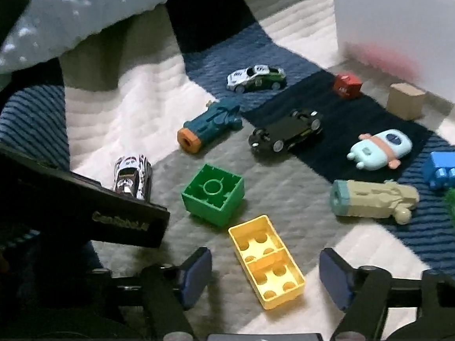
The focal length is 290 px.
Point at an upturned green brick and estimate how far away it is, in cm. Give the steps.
Pixel: (213, 194)
Endpoints: (189, 183), (239, 206)
Span in the image = √((239 − 189)² + (206 − 183)²) = 55 px
Real span ≈ 3.6 cm
Depth = focal length × real span ÷ span in the image = 290 × 3.6 ÷ 55 = 19.0 cm
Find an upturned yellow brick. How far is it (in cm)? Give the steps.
Pixel: (266, 262)
Endpoints: (244, 272), (287, 250)
Span in the image = √((287 − 244)² + (272 − 250)²) = 48 px
Real span ≈ 2.6 cm
Depth = focal length × real span ÷ span in the image = 290 × 2.6 ÷ 48 = 15.7 cm
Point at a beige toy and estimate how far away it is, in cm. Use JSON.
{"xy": [372, 199], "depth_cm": 18.0}
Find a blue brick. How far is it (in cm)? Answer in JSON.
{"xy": [451, 164], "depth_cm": 19.5}
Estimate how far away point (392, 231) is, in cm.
18.4
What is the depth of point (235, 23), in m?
0.35
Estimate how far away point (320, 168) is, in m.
0.22
